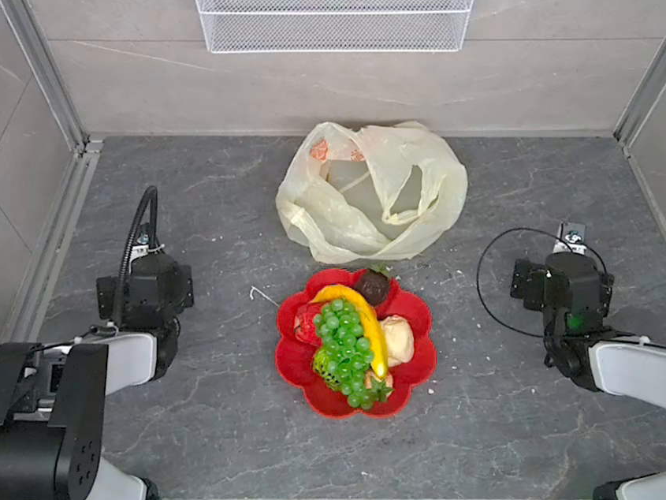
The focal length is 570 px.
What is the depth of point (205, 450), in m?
0.83
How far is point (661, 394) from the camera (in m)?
0.57
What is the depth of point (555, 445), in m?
0.84
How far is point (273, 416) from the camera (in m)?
0.86
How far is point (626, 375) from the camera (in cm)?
61.8
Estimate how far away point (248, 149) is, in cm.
120.7
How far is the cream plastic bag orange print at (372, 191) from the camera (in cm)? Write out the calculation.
Physical size ≈ 33.4 cm
Endpoints: (276, 189), (467, 193)
Size in the image = √((467 - 276)² + (193 - 189)²) = 191 px
Distance from the camera = focal length × physical size / size in the image = 570 × 33.4 / 191 = 99.7 cm
